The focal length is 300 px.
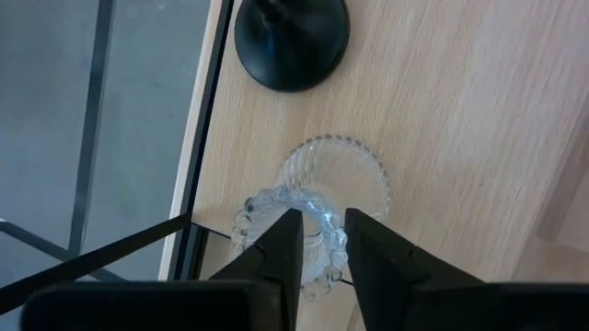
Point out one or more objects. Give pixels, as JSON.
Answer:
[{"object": "clear glass candle stick holder", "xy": [354, 179]}]

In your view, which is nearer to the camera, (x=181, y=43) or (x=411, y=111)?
(x=411, y=111)

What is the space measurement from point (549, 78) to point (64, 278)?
24.0 cm

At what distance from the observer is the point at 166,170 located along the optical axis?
4.173 ft

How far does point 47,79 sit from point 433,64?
1.81 m

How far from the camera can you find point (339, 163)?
0.18m

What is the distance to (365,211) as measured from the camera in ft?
0.57

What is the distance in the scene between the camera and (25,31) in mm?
1407

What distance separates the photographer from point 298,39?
0.527 ft

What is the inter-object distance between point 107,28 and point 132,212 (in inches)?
32.02

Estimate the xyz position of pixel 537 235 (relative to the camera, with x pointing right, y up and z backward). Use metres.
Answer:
(0.157, -0.044, -0.192)

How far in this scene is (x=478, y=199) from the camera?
158 mm

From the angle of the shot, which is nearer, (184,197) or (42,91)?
(184,197)

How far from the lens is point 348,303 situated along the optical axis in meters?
0.23

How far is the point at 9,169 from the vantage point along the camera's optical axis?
154.9 centimetres

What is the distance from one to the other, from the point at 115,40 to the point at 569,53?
5.036 ft

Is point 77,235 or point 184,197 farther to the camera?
point 77,235

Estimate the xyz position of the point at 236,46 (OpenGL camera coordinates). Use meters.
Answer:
(-0.037, 0.073, -0.177)
